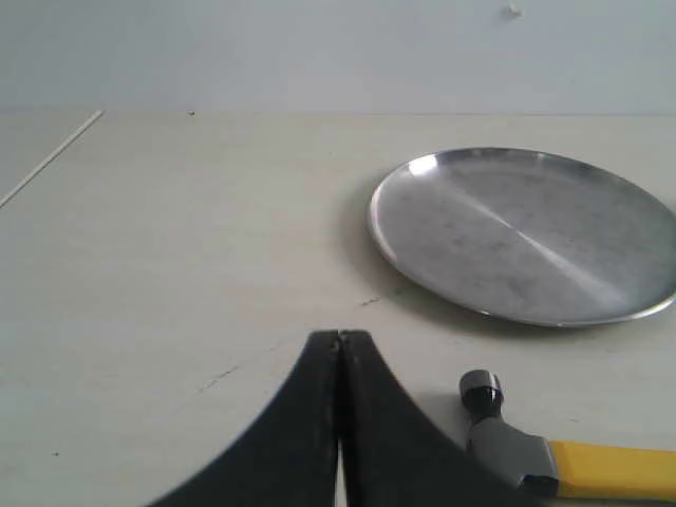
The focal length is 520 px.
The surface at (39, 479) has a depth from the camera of 27.8 cm.
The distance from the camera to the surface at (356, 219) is 47.7 cm.
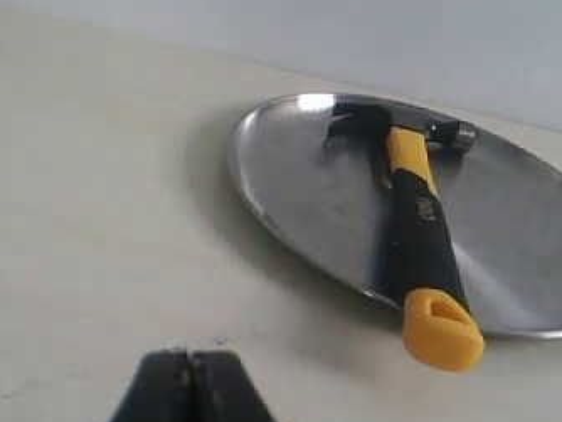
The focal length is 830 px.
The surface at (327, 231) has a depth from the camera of 50.1 cm.
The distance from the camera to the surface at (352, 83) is 70.8 cm.
